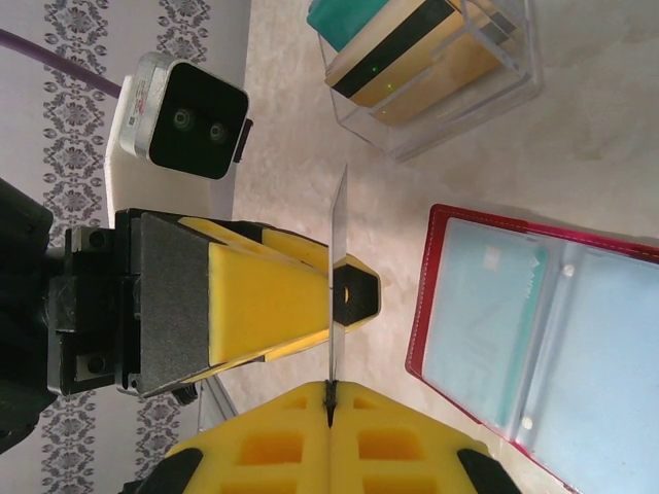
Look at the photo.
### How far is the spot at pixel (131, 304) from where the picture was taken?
Around 5.7in.

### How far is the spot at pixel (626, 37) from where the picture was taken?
Around 6.1in.

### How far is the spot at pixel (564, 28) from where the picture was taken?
Around 6.9in.

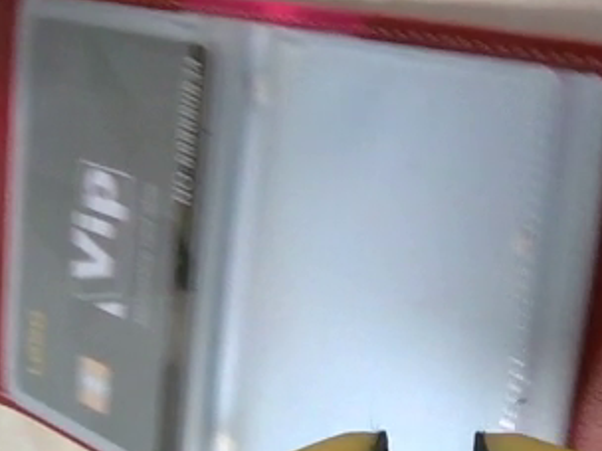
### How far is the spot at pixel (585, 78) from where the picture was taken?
Around 4.2in.

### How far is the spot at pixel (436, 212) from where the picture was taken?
Around 4.7in.

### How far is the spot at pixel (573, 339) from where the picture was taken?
Around 4.5in.

